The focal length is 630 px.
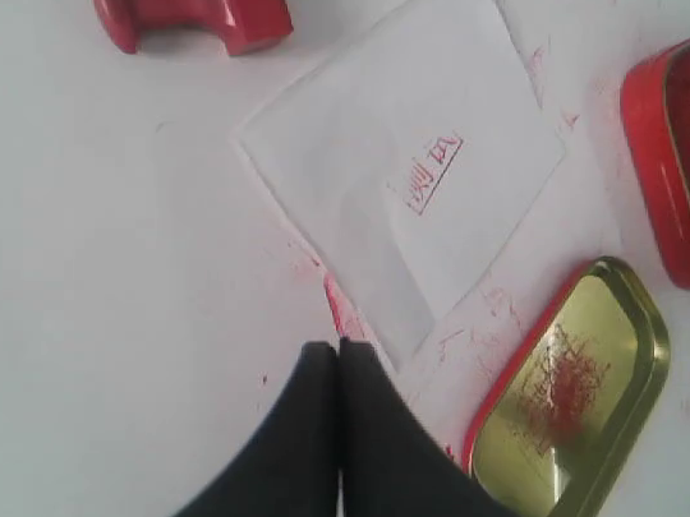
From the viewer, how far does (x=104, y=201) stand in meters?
0.186

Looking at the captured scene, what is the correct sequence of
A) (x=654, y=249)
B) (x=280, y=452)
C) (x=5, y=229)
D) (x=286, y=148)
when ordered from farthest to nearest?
(x=654, y=249) → (x=286, y=148) → (x=5, y=229) → (x=280, y=452)

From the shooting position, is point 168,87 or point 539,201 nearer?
point 168,87

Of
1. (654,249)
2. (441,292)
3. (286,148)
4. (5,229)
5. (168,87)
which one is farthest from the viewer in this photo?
(654,249)

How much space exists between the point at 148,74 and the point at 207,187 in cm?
3.9

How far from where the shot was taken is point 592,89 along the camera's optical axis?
305 millimetres

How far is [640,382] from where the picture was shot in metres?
0.322

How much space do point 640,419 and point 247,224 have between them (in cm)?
22.3

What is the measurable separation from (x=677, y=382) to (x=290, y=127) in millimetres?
256

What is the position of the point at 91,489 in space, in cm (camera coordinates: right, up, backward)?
(-7.4, -6.7, -18.7)

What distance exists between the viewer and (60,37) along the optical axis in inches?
7.04

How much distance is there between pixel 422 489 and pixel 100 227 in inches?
5.66

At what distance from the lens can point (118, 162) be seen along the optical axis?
0.188 m

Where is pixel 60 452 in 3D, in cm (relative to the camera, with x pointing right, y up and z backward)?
(-8.1, -5.5, -18.2)

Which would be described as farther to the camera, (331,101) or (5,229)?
(331,101)

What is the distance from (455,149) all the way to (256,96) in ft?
0.294

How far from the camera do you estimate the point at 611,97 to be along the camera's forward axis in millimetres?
313

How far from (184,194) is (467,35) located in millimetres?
139

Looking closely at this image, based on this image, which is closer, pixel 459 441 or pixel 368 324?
pixel 368 324

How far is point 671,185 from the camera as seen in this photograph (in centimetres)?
31.0

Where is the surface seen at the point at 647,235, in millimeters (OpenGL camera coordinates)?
(155, 12, -329)

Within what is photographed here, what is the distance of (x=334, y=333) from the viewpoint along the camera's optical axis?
0.230 metres

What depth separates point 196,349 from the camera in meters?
0.202
